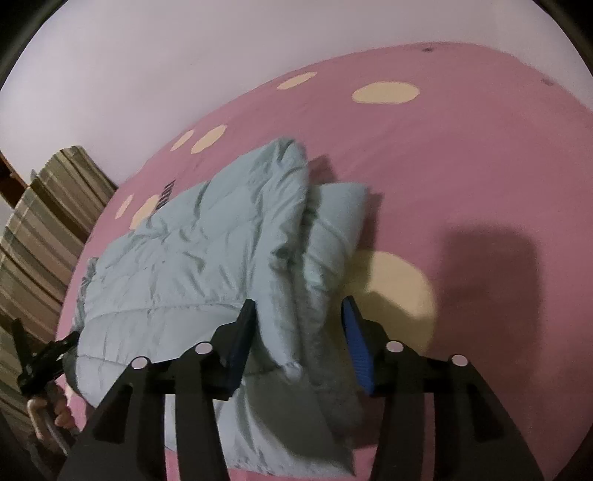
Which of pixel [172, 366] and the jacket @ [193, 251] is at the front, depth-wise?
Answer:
Pixel [172, 366]
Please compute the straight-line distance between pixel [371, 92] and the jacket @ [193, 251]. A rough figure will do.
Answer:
13 inches
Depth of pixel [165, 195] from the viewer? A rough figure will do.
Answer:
15 inches
